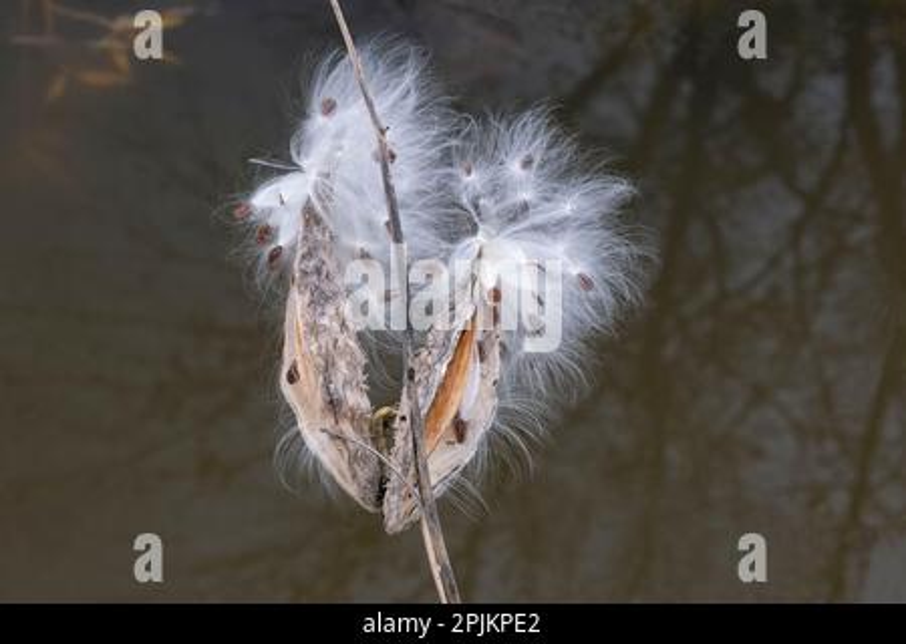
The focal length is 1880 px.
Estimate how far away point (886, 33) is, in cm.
65.2
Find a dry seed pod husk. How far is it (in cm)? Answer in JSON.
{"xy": [329, 367], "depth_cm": 54.7}
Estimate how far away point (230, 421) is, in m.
0.623
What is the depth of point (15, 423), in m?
0.619
